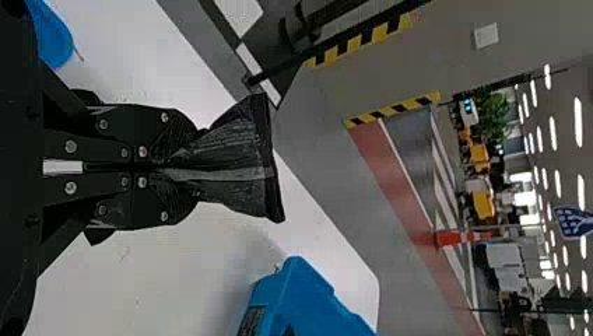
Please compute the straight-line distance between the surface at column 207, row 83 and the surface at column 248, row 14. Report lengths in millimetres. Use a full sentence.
As the crow flies, the surface at column 207, row 83 to the surface at column 248, row 14 is 1643 mm.

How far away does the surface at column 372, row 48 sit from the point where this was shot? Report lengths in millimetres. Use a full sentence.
Seen from the camera, the surface at column 372, row 48 lies at a depth of 2130 mm.

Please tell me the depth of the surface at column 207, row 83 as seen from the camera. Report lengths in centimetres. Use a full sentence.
From the viewpoint of this photo, the surface at column 207, row 83 is 43 cm away.

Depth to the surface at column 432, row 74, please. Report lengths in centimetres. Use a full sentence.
The camera is separated from the surface at column 432, row 74 by 215 cm.

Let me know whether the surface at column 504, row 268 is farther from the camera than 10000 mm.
no

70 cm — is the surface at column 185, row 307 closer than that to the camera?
yes

